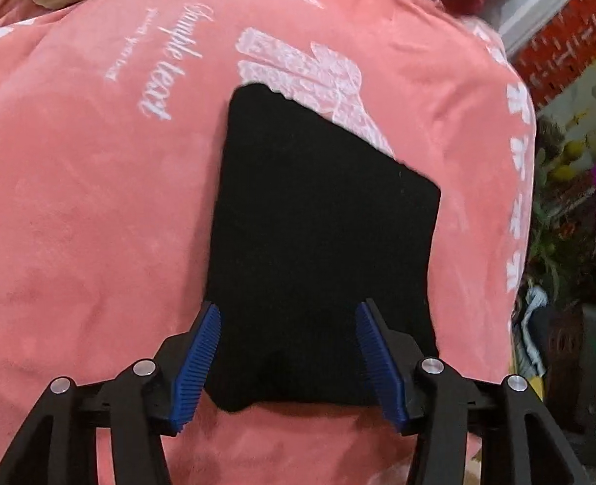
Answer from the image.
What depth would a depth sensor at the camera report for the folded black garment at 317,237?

about 0.250 metres

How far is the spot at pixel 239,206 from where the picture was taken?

about 0.232 metres

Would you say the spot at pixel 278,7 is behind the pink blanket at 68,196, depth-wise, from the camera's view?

yes

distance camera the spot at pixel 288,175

about 0.256 metres

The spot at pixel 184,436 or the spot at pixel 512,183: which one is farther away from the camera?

the spot at pixel 512,183

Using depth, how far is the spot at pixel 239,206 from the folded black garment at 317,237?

about 0.068 metres

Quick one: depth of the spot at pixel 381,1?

about 0.732 metres

